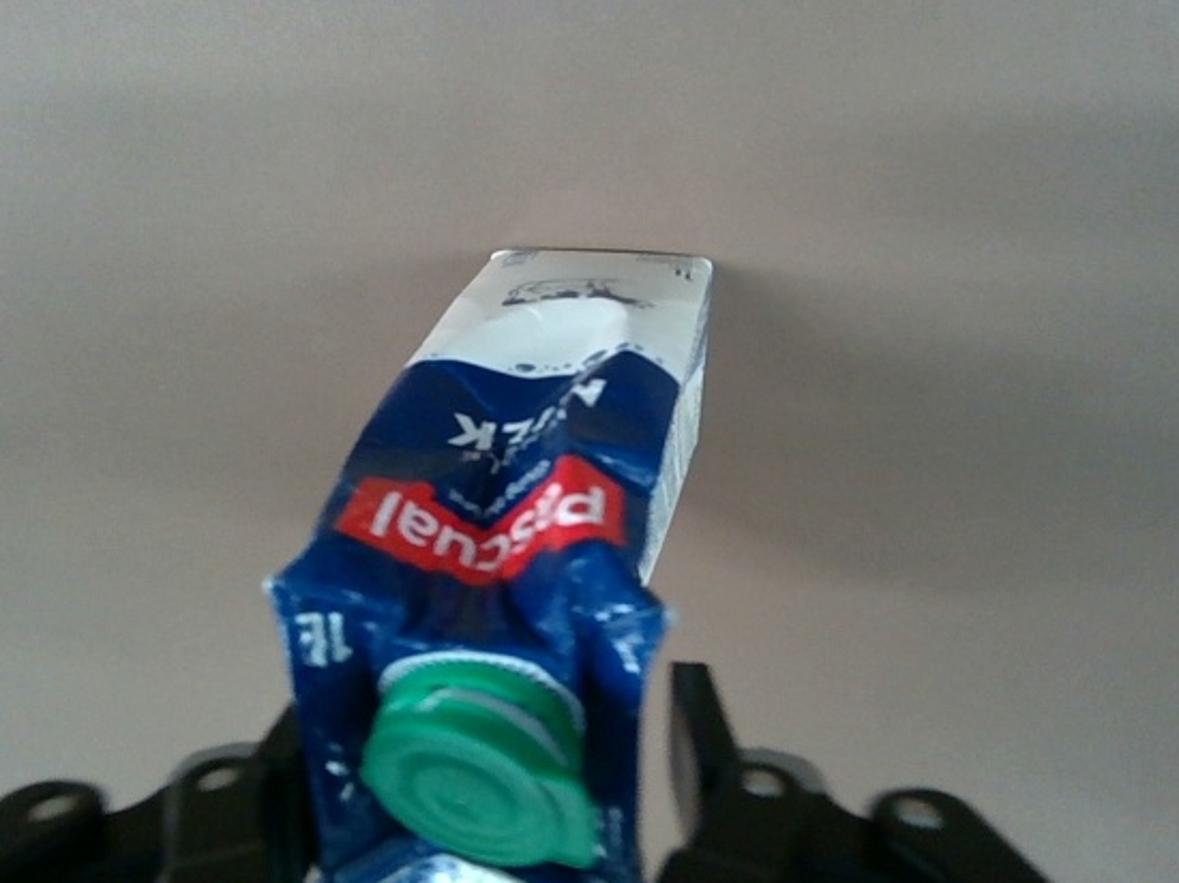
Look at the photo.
Question: The round green cap: how wide? (Unit: inches)
Answer: In reality, the round green cap is 1.2 in wide.

